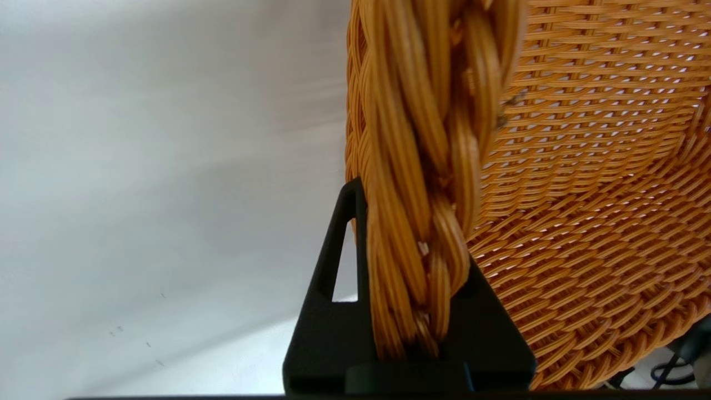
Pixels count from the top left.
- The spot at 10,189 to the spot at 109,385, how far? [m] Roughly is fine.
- 0.12 m
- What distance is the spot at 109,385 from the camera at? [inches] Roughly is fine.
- 8 in
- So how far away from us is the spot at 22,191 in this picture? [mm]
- 142 mm
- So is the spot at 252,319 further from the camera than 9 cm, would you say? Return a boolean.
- True
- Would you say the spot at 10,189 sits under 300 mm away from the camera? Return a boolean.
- True
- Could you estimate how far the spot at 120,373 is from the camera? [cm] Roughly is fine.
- 20 cm
